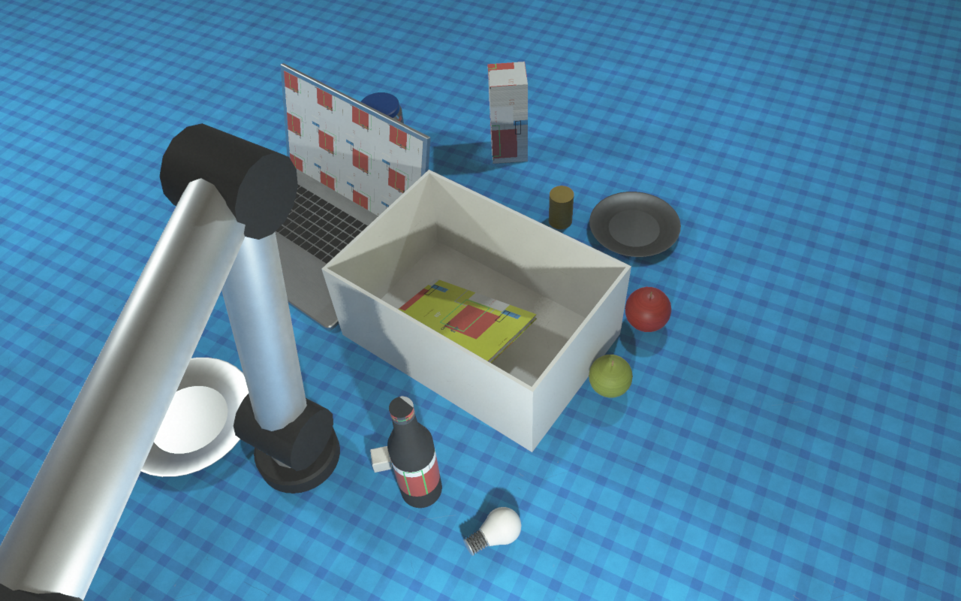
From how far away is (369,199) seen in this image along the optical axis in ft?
4.660

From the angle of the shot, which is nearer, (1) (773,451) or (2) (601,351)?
(1) (773,451)

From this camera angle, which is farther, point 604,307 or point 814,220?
point 814,220

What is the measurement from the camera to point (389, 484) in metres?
1.119

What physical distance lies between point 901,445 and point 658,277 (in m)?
0.449

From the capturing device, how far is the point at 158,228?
57.69 inches

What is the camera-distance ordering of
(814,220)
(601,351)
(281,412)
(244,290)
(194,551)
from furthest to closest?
(814,220) → (601,351) → (194,551) → (281,412) → (244,290)

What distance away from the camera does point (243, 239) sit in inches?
30.44

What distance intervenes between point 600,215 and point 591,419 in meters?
0.418

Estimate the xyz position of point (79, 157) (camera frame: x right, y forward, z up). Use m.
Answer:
(-0.834, 1.604, 0.298)

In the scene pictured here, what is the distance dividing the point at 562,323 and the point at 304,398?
455 mm

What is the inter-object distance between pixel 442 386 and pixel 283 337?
0.319m

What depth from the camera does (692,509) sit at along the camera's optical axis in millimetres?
1074

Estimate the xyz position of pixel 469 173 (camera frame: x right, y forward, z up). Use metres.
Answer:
(-0.021, 1.518, 0.249)

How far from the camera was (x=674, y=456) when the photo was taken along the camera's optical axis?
112.5 cm

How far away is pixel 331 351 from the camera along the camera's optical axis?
1.269m

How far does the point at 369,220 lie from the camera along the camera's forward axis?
4.707 feet
